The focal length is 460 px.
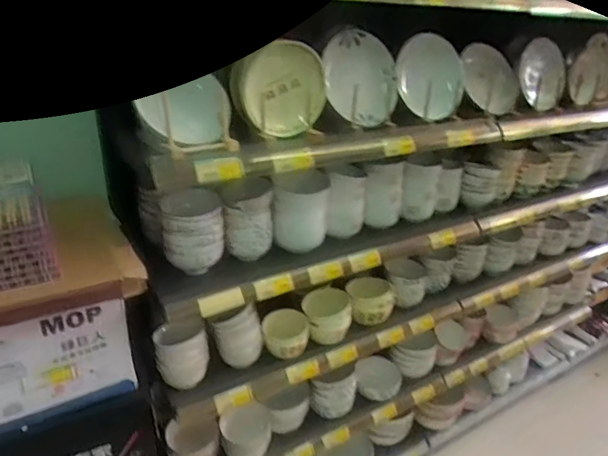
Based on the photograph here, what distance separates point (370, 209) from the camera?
1.201m

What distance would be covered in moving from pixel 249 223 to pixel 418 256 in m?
0.643

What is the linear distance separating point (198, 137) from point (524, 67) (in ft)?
3.256

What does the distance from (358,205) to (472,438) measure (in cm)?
124.3

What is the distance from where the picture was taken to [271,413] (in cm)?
126.2

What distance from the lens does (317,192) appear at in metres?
1.078

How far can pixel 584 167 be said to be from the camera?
1.660 meters

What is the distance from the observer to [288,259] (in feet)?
3.921

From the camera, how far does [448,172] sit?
1.282 metres

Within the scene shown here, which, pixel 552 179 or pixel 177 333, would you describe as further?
pixel 552 179

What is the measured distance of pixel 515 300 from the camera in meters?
1.718

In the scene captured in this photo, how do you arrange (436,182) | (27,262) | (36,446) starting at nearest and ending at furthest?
(27,262) < (36,446) < (436,182)

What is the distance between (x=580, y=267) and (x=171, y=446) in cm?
166.1

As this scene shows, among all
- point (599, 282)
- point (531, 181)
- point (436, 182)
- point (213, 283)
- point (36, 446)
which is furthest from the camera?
point (599, 282)

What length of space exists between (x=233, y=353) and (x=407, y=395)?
2.266 ft

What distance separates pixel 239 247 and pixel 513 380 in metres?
1.595

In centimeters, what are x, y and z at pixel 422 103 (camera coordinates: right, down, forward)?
(28.4, -30.0, 110.3)

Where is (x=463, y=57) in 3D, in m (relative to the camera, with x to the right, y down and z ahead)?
(0.419, -0.446, 1.207)

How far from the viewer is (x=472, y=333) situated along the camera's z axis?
1.649 meters

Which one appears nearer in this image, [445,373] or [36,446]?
[36,446]

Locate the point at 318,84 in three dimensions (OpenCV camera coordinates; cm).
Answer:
(2.9, -29.3, 93.8)

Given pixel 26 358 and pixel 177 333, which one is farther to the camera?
pixel 177 333

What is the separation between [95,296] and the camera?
0.791 metres
